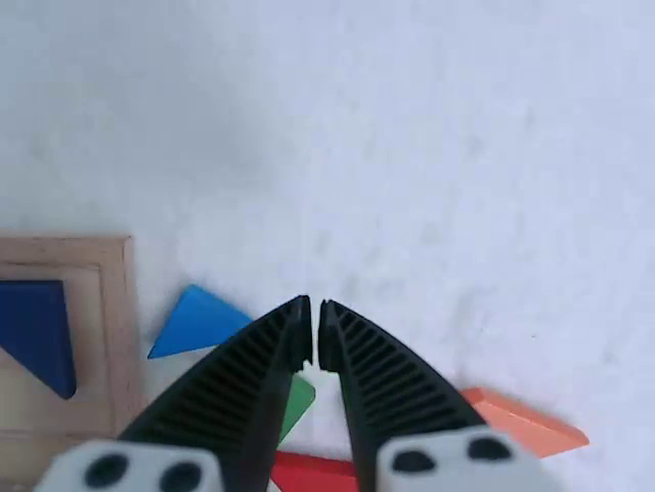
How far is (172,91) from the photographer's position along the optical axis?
0.559 feet

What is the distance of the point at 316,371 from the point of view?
191 mm

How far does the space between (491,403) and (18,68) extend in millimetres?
220

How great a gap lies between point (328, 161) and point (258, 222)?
0.118ft

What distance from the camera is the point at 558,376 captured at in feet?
0.617

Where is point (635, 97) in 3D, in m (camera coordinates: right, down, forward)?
(0.106, -0.053, 0.166)

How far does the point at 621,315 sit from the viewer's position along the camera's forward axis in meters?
0.182

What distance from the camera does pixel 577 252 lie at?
178 mm

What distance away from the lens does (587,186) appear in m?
0.173

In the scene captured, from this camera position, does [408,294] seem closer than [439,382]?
No

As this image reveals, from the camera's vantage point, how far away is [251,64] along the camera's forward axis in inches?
6.60

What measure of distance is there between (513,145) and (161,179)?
5.23 inches

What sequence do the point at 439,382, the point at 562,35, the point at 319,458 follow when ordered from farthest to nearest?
the point at 319,458, the point at 562,35, the point at 439,382

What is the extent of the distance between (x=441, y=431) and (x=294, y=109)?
0.126 meters

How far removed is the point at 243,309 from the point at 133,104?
0.088 meters

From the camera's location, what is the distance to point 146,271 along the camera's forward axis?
0.185 m

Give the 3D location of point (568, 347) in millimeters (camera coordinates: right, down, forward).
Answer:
(92, 41, 185)

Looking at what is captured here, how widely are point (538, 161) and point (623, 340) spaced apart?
0.080 m

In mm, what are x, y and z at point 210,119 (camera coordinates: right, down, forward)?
(-48, -47, 172)

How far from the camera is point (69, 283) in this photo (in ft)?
0.602

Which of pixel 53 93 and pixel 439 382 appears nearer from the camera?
pixel 439 382

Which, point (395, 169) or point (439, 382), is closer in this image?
point (439, 382)

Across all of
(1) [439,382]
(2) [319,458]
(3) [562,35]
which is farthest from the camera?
(2) [319,458]
